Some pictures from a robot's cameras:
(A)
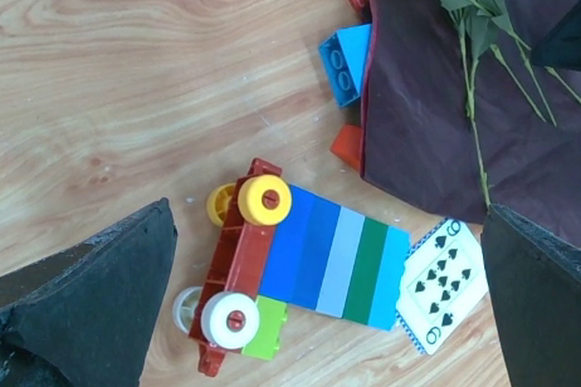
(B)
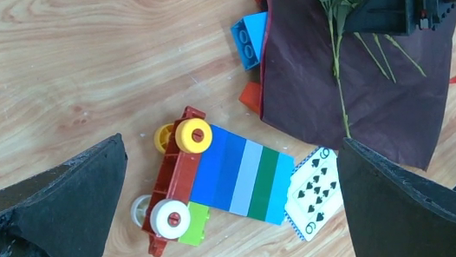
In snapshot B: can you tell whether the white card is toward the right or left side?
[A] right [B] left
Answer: [A] right
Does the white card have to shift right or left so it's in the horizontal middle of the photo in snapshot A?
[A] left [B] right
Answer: [A] left
